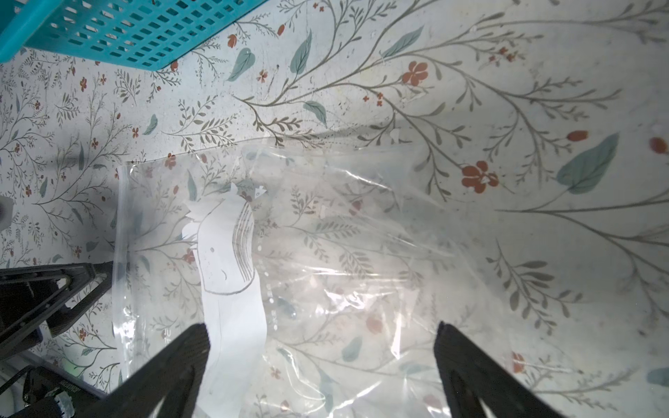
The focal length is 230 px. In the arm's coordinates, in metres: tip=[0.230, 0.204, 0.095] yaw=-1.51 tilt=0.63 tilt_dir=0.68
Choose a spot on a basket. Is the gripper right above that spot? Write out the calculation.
Basket: pixel (140, 33)
Spot straight below the gripper: (364, 280)
Gap right in the picture ≈ -0.169 m
Gap up in the picture ≈ 0.184 m
Picture right, in the arm's axes = (cos(yaw), sin(yaw)) = (cos(-1.51), sin(-1.51)) = (0.061, -0.998)
Picture up, in the arm's axes = (-sin(yaw), cos(yaw)) = (0.998, 0.061)
Move = gap right × picture right + gap up × picture up = -0.169 × (0.061, -0.998) + 0.184 × (0.998, 0.061) = (0.173, 0.180) m
New position = tip + move = (0.230, 0.204) + (0.173, 0.180) = (0.403, 0.384) m
Length of the move = √(0.173² + 0.180²) = 0.250 m
Lined up (within 0.02 m)? 0.250 ≥ 0.02, so no
